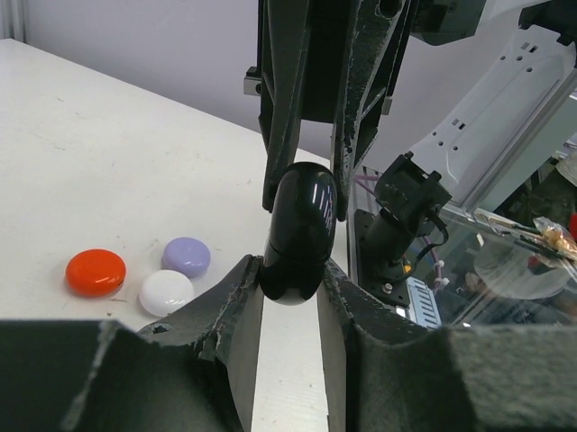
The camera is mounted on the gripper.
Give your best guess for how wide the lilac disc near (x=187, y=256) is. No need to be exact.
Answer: About 48 millimetres.
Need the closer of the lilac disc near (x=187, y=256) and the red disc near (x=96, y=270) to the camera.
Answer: The red disc.
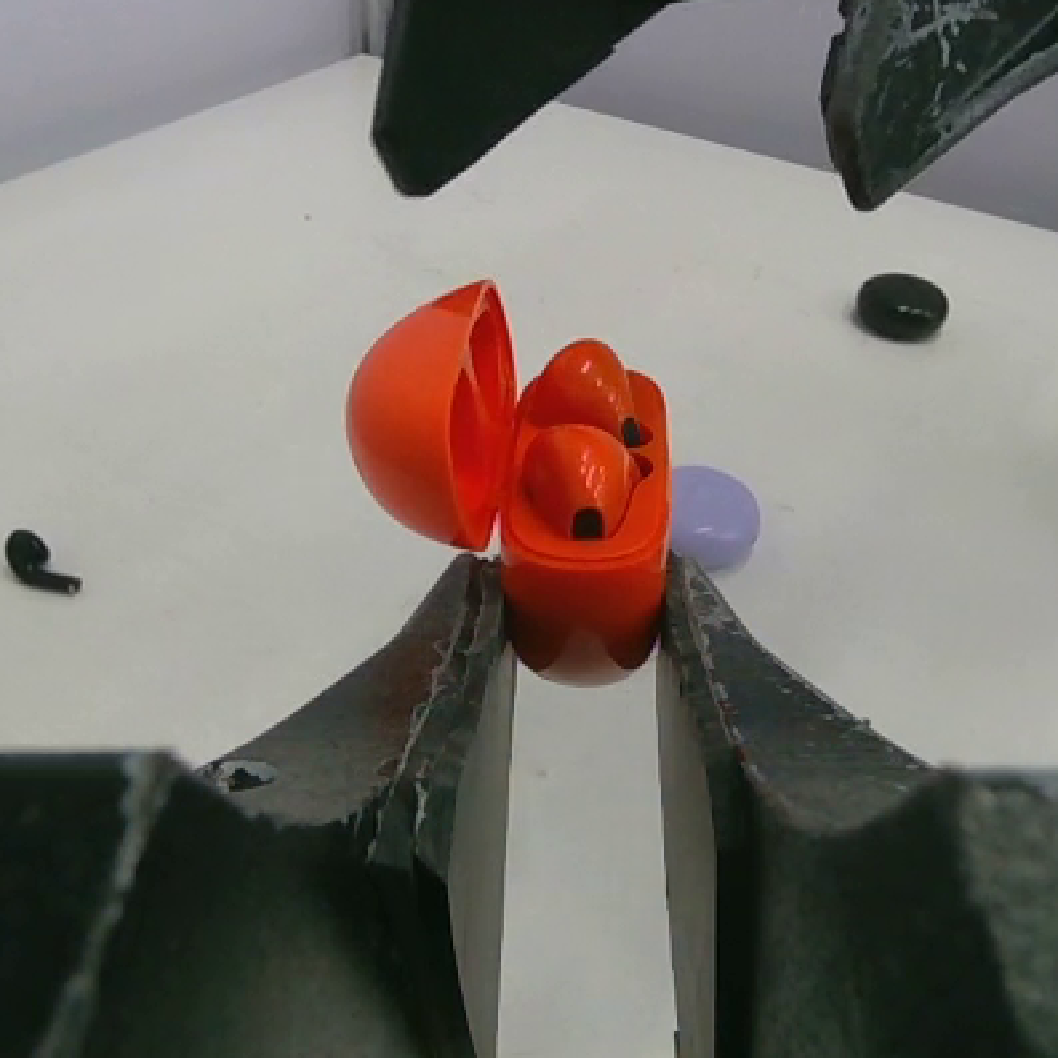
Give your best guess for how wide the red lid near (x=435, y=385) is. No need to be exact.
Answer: About 22 millimetres.
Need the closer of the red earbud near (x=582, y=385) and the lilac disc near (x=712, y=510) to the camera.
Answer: The red earbud.
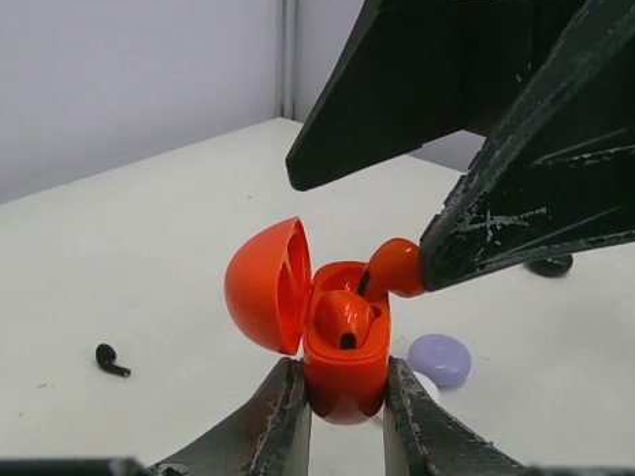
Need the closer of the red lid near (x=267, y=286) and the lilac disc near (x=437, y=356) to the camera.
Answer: The red lid.
